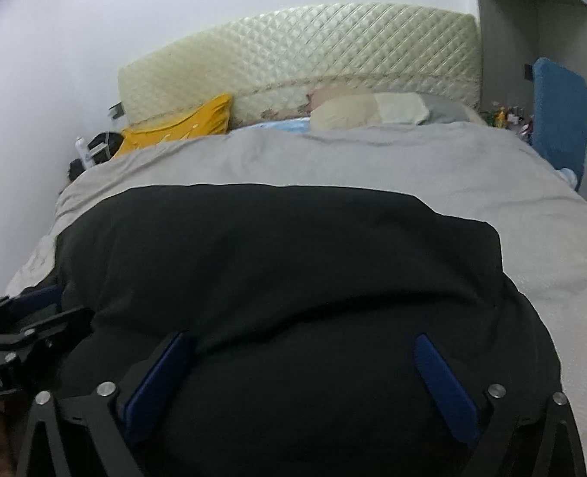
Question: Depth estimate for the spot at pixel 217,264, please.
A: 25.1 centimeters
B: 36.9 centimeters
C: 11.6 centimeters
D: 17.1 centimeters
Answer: C

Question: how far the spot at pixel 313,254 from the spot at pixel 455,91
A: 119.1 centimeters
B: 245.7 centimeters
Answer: A

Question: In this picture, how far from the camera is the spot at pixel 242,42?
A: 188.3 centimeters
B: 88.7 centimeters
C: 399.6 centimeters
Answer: B

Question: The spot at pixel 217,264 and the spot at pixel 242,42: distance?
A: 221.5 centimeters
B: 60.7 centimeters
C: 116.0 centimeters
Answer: C

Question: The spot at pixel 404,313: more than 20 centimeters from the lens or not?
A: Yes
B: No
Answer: B

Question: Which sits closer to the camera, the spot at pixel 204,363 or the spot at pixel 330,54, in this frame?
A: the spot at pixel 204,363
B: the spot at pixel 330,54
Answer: A

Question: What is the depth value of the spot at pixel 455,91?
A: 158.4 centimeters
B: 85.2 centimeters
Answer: B

